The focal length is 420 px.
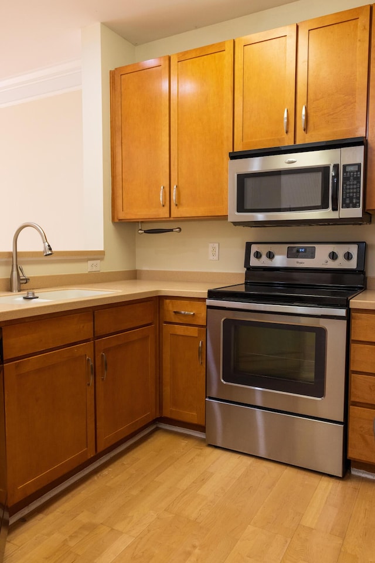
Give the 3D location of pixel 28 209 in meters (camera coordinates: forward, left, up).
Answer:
(3.85, 1.46, 0.66)

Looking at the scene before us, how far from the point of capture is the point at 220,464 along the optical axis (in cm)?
211

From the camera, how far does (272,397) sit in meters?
2.09

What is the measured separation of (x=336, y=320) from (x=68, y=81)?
2.97m

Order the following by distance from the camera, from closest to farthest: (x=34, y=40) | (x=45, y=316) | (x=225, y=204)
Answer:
(x=45, y=316)
(x=225, y=204)
(x=34, y=40)

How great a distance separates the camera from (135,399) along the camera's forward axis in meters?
2.27

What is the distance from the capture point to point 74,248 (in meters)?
3.58

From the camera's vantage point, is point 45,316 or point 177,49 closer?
point 45,316

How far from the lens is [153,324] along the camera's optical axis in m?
2.39

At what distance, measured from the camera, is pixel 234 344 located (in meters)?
2.20

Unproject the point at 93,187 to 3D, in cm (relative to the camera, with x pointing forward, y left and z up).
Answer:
(287, 64, 64)

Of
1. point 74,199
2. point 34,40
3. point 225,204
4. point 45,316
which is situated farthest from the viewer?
point 74,199

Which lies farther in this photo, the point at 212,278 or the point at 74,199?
the point at 74,199

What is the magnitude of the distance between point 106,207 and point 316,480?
2048 millimetres

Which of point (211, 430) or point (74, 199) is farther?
point (74, 199)

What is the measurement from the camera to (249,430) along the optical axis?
2.17 m

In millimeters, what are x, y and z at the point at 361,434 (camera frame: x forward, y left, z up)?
(1916, -796, -697)

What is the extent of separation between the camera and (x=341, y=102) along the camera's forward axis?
211 cm

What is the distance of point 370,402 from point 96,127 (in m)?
2.32

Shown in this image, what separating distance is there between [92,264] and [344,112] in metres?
1.73

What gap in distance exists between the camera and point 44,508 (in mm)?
1731

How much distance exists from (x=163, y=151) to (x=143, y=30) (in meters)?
0.89

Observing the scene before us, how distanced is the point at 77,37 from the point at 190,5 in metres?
0.89
